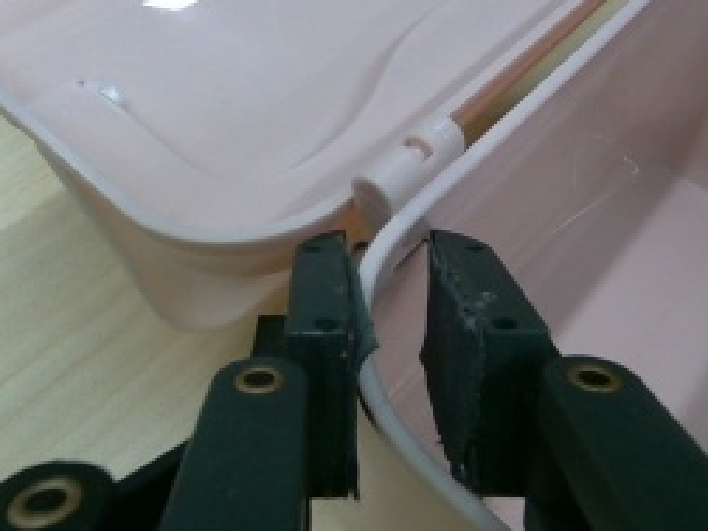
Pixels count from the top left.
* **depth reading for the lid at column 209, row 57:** 20.6 centimeters
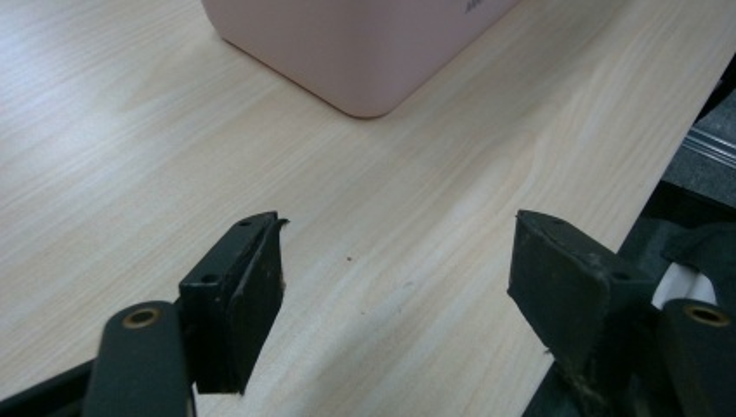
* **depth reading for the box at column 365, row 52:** 16.6 centimeters
